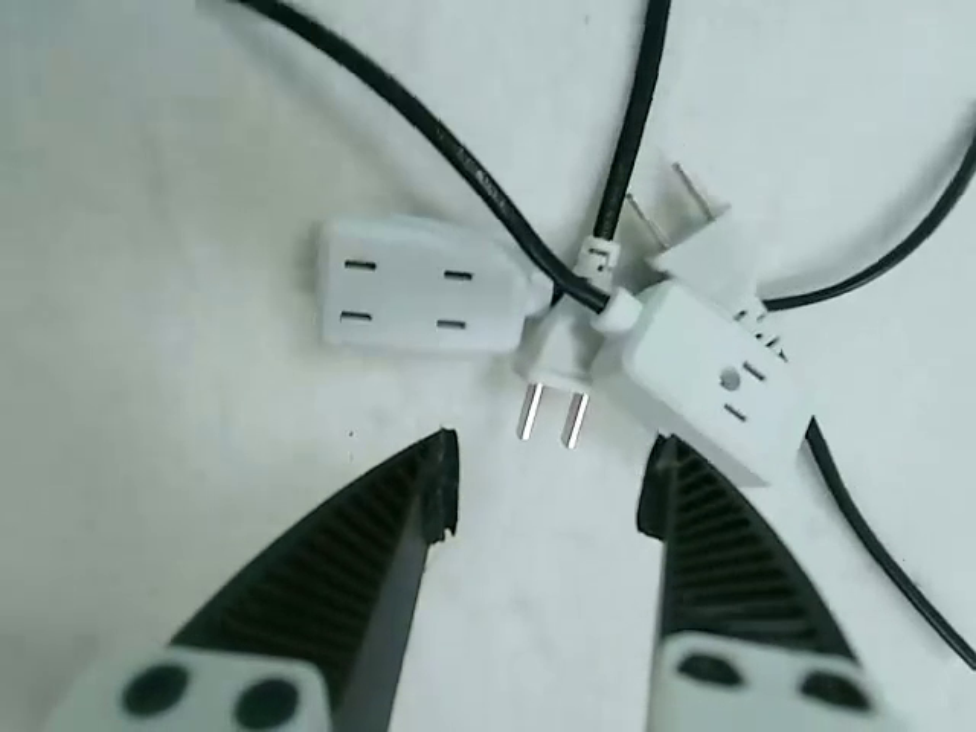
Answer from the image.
How wide must the gripper open to fit around the white plug at pixel (x=421, y=285)? Measure in mm. Return JSON.
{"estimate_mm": 31}
What's the camera depth reading for the white plug at pixel (x=421, y=285)? Measure in mm. Return JSON.
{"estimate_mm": 162}
What's the physical length of the white plug at pixel (x=421, y=285)? Measure in mm. Return JSON.
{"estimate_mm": 56}
